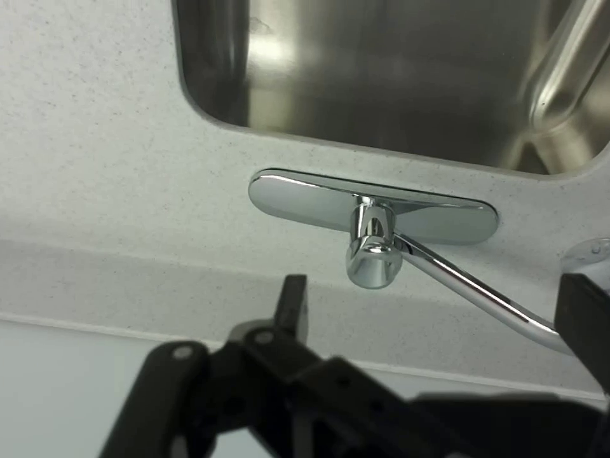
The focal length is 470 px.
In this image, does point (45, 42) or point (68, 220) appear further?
point (68, 220)

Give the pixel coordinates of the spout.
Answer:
[471, 289]

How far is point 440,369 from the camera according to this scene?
19.93 inches

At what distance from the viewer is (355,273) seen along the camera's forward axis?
405 millimetres

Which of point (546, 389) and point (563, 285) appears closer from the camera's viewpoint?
point (563, 285)

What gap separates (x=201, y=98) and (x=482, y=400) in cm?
40.1

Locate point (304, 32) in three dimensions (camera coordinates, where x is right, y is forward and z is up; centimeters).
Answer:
(0.0, 51.1, 21.5)

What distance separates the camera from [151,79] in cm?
40.5

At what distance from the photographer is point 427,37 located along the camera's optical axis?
0.50 metres

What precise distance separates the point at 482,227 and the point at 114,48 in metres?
0.38

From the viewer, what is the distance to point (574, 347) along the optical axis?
0.14m

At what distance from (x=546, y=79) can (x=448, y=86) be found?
0.10 meters

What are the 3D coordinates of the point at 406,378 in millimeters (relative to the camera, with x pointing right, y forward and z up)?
(112, 507, -165)

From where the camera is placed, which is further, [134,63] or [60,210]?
[60,210]

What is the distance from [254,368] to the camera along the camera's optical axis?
0.11 m

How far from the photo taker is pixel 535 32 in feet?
1.56

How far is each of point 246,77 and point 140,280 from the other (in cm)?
26.3

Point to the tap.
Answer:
(373, 263)

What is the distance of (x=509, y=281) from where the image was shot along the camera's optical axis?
0.54 metres
